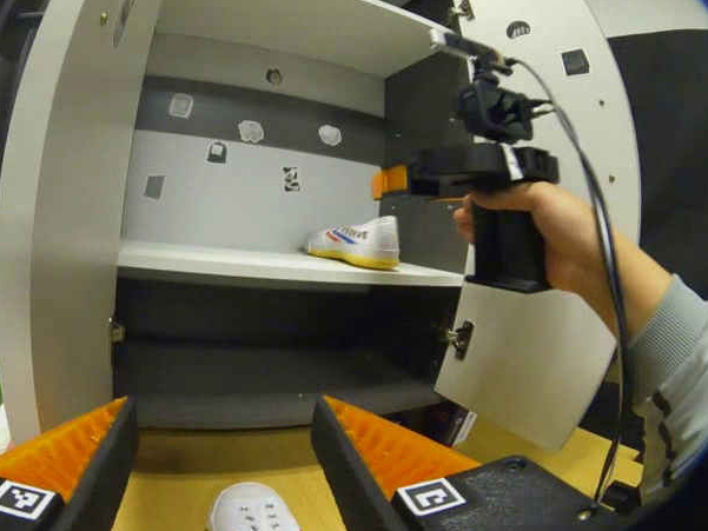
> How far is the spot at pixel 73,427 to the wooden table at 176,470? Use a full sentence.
The Euclidean distance from the spot at pixel 73,427 to the wooden table at 176,470 measures 393 millimeters.
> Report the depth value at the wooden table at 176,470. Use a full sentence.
The z-distance from the camera to the wooden table at 176,470 is 383 millimeters.
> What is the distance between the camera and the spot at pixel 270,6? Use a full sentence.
The image puts the spot at pixel 270,6 at a depth of 433 millimeters.
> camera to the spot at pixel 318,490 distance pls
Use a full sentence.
From the look of it, the spot at pixel 318,490 is 415 millimeters from the camera.
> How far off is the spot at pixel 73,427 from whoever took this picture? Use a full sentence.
From where the picture was taken, the spot at pixel 73,427 is about 93 millimeters away.
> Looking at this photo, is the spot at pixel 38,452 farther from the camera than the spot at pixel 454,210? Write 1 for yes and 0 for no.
0
